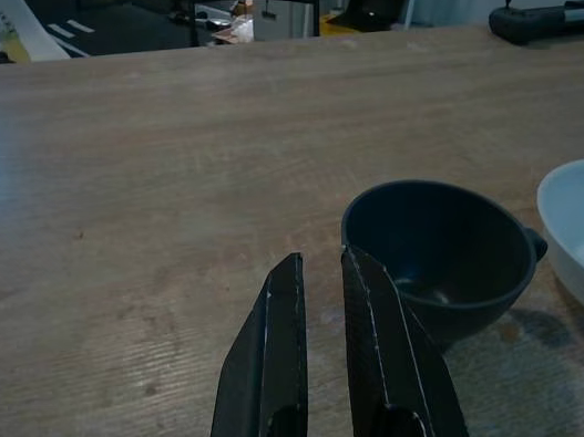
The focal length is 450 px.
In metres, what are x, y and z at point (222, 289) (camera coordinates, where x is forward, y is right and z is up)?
(0.278, -0.042, -0.043)

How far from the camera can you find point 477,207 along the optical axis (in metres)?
0.252

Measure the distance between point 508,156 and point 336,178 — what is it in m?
0.161

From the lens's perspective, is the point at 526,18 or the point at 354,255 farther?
the point at 526,18

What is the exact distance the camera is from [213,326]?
0.256 metres

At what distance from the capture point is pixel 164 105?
0.479 meters

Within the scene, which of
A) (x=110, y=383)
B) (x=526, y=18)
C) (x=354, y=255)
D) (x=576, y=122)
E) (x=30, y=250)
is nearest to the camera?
(x=354, y=255)

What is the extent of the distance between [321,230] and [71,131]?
272mm

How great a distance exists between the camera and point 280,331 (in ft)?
0.254

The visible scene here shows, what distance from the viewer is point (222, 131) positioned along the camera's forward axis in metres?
0.437

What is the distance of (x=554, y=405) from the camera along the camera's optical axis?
0.728 feet

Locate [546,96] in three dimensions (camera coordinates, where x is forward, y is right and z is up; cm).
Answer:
(50.7, 28.4, 13.6)

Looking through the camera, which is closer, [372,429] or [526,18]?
[372,429]

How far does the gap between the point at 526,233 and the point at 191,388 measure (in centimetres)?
18.3

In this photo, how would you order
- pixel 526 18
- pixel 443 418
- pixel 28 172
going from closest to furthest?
1. pixel 443 418
2. pixel 28 172
3. pixel 526 18

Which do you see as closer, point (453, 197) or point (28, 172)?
point (453, 197)

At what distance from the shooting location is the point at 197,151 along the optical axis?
40.8 centimetres

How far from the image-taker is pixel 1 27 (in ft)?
3.814

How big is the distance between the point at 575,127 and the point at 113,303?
448 millimetres

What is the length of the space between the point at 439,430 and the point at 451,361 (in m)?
0.193

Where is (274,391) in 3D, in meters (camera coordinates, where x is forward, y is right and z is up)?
(0.067, -0.003, -0.025)

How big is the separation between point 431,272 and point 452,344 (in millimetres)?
42

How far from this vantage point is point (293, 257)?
0.099 meters
